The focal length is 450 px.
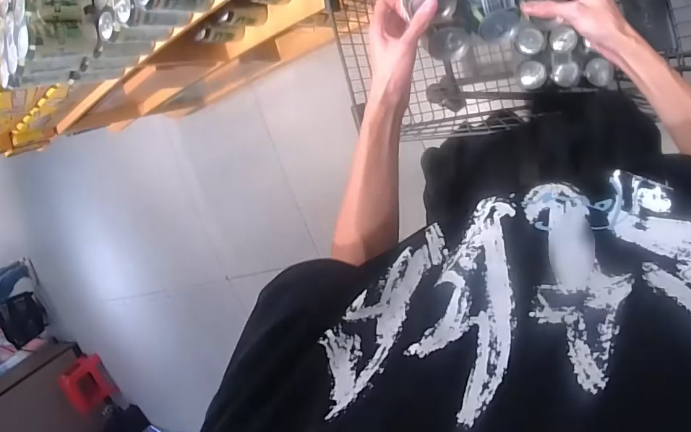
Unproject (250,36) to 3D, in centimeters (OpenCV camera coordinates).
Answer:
(-27.5, -45.9, 110.8)

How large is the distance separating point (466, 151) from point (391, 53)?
21.2 centimetres

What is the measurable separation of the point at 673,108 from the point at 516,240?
23.5 cm

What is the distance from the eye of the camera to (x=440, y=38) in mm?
494

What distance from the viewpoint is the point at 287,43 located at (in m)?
1.428

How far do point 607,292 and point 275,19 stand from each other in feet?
3.431

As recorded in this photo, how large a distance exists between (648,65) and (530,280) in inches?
11.25

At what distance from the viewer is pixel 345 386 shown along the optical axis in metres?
0.270

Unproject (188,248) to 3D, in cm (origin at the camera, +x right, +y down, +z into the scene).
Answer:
(-76.0, 17.9, 204.2)

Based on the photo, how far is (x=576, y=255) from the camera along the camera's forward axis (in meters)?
0.298

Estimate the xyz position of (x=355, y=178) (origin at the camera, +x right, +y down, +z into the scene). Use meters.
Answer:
(0.011, -0.041, 0.489)

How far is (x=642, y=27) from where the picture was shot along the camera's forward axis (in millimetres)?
594

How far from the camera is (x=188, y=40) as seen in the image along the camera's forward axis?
38.89 inches

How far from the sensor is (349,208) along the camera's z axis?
48.7 cm

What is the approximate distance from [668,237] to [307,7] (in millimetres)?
1013

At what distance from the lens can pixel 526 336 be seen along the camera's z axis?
251 millimetres

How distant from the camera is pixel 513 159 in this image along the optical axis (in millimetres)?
512
